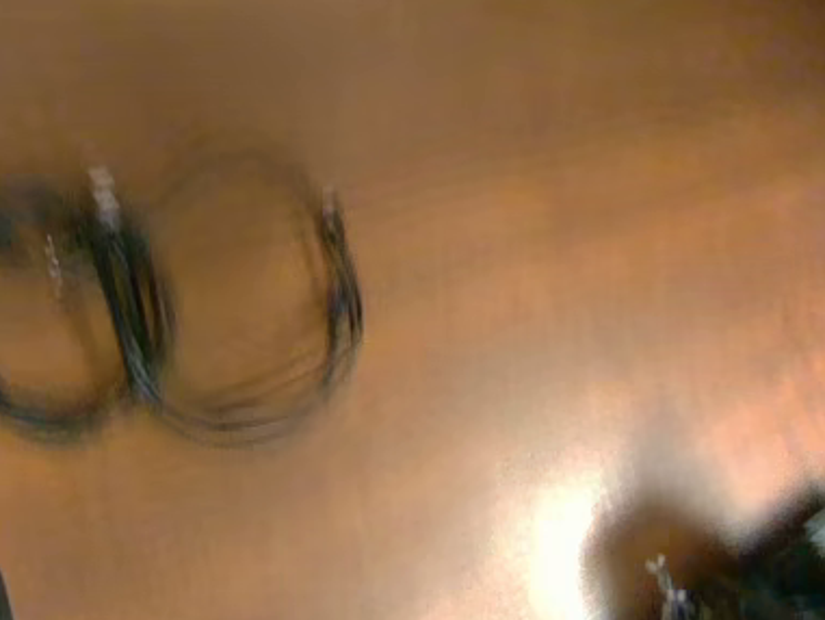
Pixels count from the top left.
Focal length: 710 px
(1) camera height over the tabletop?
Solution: 15.2 inches
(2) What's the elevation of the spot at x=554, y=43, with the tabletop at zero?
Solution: 0.0 inches
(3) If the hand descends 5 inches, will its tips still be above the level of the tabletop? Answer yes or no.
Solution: yes
